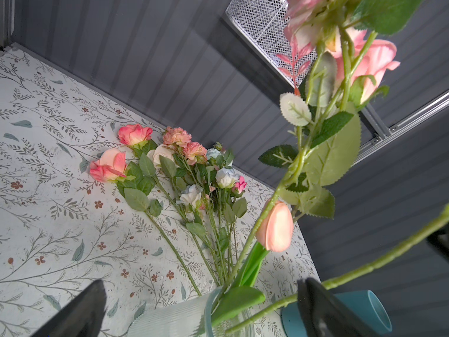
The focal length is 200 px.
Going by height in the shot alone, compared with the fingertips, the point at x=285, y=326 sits lower.
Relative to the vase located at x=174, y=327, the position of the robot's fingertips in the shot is higher.
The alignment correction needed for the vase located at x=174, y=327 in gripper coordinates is 0.033 metres to the left and 0.176 metres down.
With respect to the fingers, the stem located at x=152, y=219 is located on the left.
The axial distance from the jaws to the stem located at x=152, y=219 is 0.294 metres.
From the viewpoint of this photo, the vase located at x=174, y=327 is 0.243 metres away.
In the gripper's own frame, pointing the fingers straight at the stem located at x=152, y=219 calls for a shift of 0.107 metres to the left and 0.190 metres down.
